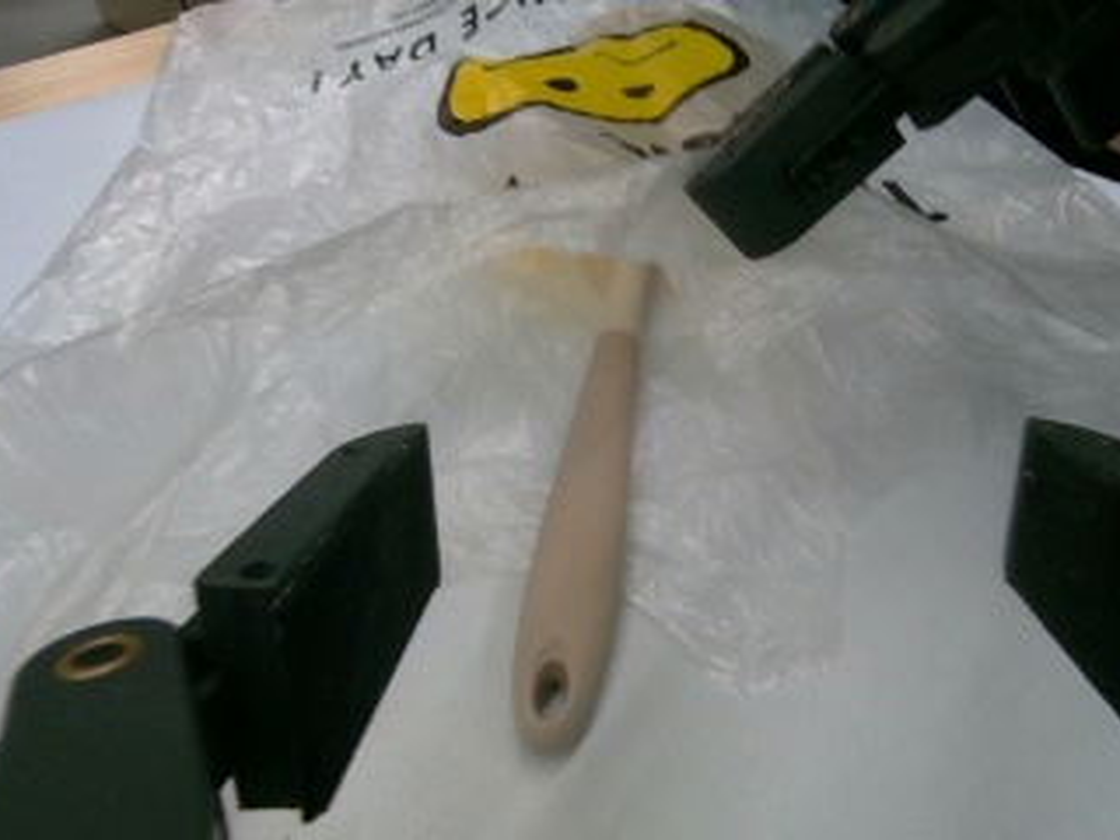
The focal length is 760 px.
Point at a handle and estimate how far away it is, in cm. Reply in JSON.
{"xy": [572, 600], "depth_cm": 18.5}
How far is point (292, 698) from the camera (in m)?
0.07
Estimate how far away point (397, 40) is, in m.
0.31
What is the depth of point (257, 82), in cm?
32.5
